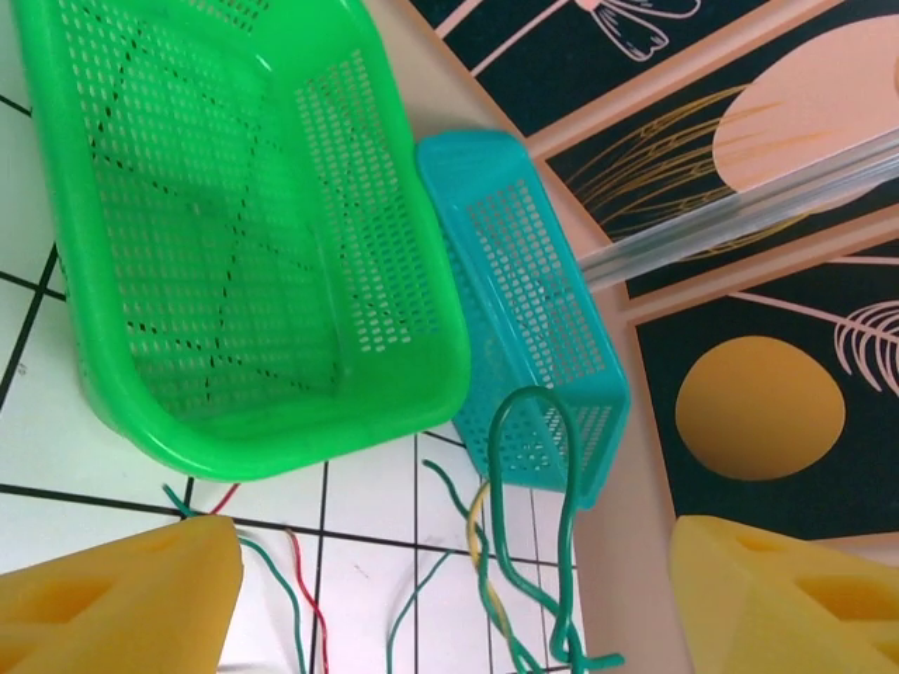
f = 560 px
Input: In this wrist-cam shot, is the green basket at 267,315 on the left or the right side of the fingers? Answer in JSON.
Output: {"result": "left"}
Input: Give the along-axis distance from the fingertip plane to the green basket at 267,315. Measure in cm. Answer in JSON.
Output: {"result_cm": 29.3}
